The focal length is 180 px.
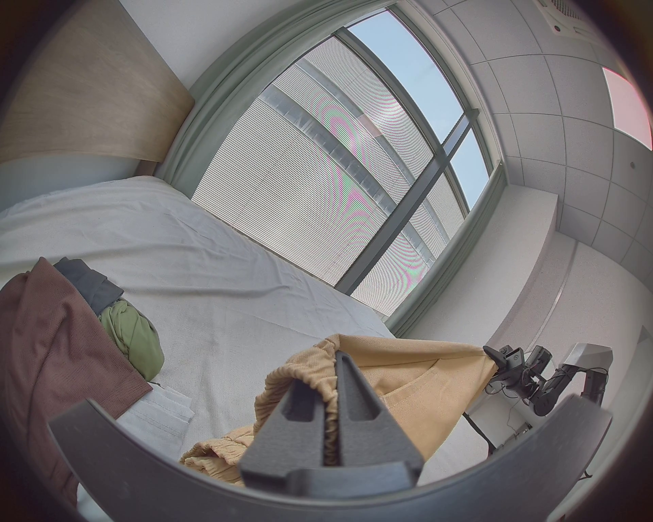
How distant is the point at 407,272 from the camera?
1741 millimetres

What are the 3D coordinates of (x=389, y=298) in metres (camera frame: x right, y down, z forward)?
(0.673, 0.393, 1.787)

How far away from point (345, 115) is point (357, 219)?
0.81 metres

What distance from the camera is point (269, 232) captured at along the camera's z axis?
1199 mm

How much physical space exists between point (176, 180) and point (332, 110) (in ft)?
3.64

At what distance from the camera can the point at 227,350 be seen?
0.32 metres

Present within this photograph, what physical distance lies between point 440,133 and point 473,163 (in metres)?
0.69

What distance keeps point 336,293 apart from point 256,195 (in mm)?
896

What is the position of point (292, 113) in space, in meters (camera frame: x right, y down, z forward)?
(-0.220, -0.972, 0.939)

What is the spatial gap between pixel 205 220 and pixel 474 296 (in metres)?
2.48

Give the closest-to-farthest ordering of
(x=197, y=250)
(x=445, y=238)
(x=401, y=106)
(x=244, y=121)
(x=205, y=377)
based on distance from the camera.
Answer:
(x=205, y=377) → (x=197, y=250) → (x=244, y=121) → (x=401, y=106) → (x=445, y=238)

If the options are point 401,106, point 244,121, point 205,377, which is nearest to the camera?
point 205,377

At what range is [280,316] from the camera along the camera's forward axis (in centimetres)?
56.3

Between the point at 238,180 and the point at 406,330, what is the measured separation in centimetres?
217.1

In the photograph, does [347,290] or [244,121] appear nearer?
[244,121]

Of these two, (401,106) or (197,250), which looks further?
(401,106)

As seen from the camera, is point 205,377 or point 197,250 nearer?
point 205,377

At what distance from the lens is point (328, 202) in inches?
50.35

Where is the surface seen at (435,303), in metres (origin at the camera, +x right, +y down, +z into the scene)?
(1.318, 0.516, 1.879)

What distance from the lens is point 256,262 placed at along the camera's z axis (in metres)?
0.81

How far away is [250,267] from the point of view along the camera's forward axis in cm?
72.8

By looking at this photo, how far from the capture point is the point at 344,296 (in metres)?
1.41

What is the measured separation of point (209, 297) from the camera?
40.2 centimetres
